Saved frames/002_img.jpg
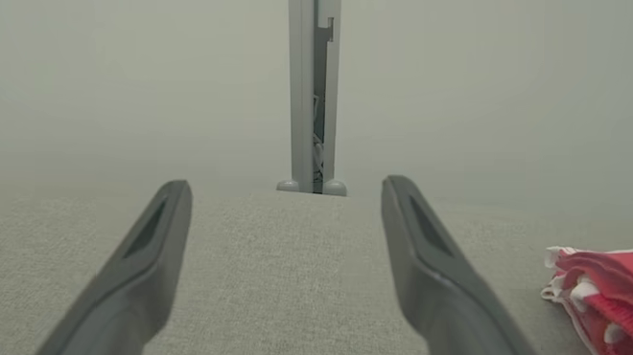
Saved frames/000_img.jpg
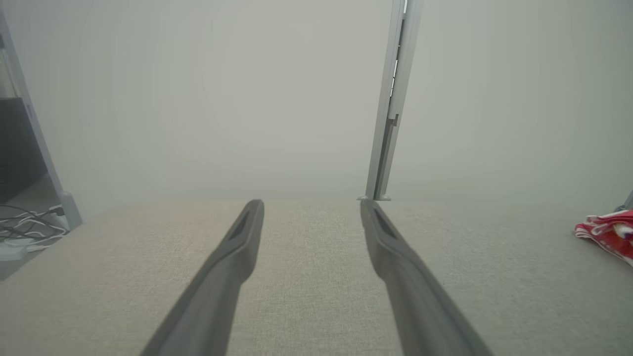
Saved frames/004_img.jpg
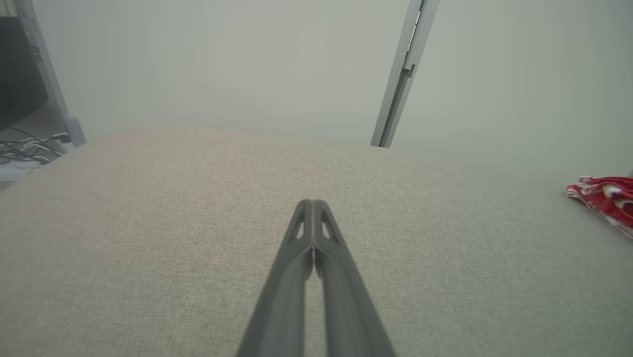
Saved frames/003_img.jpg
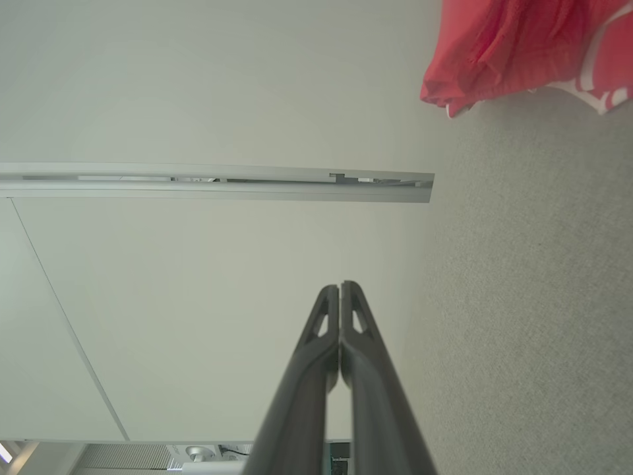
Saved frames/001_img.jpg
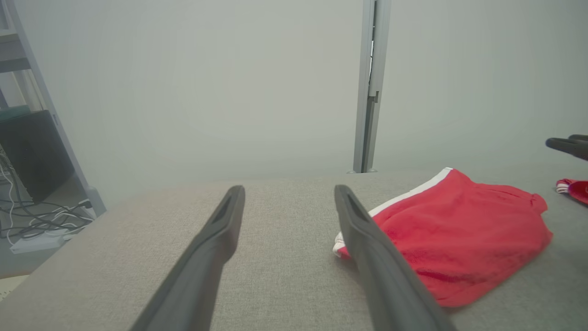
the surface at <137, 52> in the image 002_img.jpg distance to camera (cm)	73
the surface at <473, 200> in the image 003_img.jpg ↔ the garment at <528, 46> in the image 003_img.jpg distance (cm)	19
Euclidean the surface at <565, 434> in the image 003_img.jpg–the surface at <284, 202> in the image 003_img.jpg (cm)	69
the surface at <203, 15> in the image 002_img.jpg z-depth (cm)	69
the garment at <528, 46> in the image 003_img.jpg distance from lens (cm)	15
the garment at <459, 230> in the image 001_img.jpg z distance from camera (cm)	25
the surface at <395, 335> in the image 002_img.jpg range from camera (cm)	29
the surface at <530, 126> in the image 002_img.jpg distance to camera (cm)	70
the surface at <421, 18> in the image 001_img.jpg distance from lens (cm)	61
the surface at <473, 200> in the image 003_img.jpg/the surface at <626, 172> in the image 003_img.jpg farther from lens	surface at <473, 200> in the image 003_img.jpg
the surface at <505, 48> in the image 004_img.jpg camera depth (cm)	65
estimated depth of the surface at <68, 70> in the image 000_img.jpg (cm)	60
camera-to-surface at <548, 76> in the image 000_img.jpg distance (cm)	66
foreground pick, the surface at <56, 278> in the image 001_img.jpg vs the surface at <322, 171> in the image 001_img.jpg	surface at <56, 278> in the image 001_img.jpg
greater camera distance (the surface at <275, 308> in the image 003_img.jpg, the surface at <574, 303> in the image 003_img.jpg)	surface at <275, 308> in the image 003_img.jpg
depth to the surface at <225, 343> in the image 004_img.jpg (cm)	16
